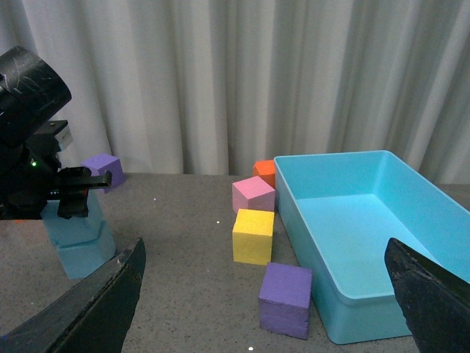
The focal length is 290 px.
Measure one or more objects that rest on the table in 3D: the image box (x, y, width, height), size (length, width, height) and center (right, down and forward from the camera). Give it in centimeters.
1. purple cube: [258, 263, 54, 76]; [5.7, 5.6, 6.0]; [6.2, 15.4, 35.5] cm

